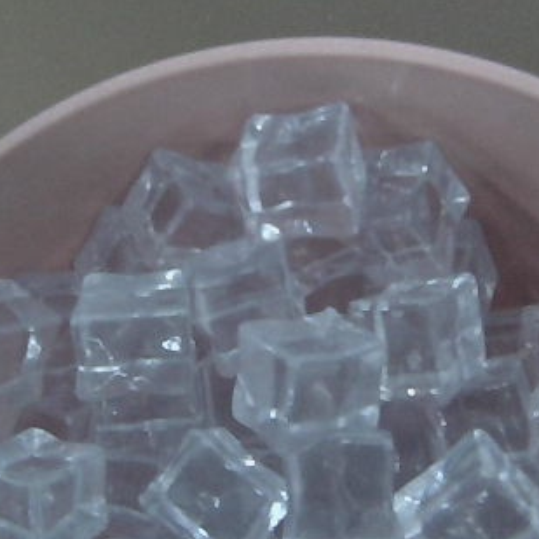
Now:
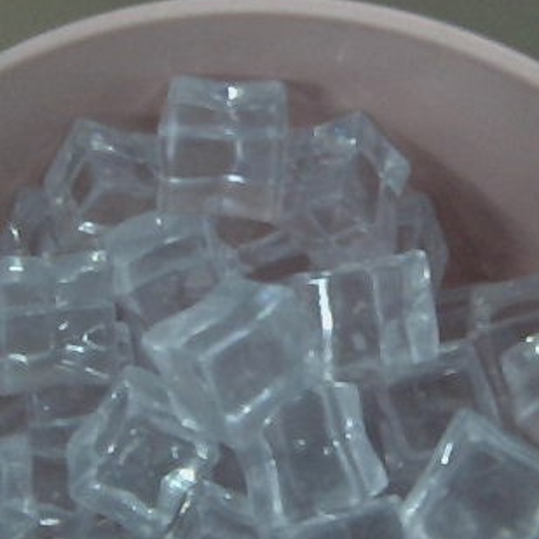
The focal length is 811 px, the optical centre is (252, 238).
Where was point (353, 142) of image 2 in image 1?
[423, 170]
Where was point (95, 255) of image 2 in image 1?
[172, 273]
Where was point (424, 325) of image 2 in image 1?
[479, 350]
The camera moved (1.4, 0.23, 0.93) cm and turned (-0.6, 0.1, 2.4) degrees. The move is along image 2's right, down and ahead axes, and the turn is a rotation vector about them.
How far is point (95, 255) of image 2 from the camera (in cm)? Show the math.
In image 1: (172, 273)
Lens distortion: small
With the camera's turn undone = (172, 273) rotated by (0.6, -0.1, -2.4) degrees = (172, 268)
Disparity in x = 172 - 95 = 77 px
Pixels from centre = 172 - 252 = -80 px
Depth = (focal length × move right - pixels from centre × move ahead) / disparity = (811 × 1.4 - (-80) × 0.93) / 77 = (1135.4 - (-74.4)) / 77 = 1209.8 / 77 = 15.7 cm
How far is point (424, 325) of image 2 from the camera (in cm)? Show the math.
In image 1: (479, 350)
Lens distortion: small
With the camera's turn undone = (479, 350) rotated by (0.6, -0.1, -2.4) degrees = (481, 332)
Disparity in x = 481 - 424 = 57 px
Pixels from centre = 481 - 252 = 229 px
Depth = (focal length × move right - pixels from centre × move ahead) / disparity = (811 × 1.4 - 229 × 0.93) / 57 = (1135.4 - 212.97) / 57 = 922.43 / 57 = 16.2 cm
